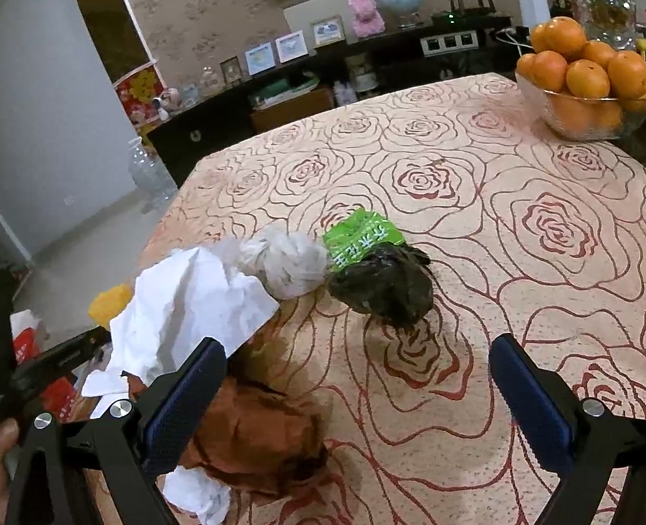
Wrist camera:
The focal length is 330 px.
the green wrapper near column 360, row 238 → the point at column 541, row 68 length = 265 millimetres
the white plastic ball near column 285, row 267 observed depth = 241 millimetres
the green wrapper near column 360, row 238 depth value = 247 millimetres
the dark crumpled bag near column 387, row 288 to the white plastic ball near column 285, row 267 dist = 91 millimetres
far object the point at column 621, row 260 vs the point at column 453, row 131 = the point at column 453, row 131
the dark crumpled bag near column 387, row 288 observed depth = 176 millimetres
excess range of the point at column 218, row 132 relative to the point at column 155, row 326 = 1183 millimetres
